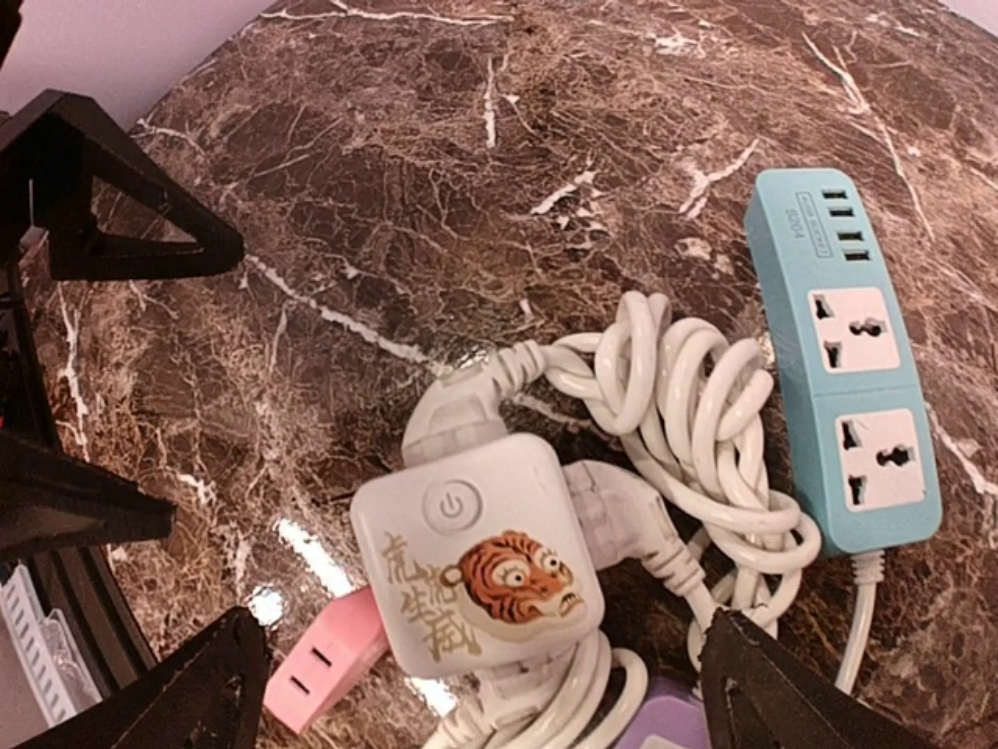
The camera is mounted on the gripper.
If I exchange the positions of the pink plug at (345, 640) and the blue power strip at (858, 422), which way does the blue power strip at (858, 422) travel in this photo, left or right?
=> left
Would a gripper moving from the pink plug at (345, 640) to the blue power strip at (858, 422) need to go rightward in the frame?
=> yes
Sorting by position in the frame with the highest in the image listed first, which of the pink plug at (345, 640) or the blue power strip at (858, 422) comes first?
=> the blue power strip
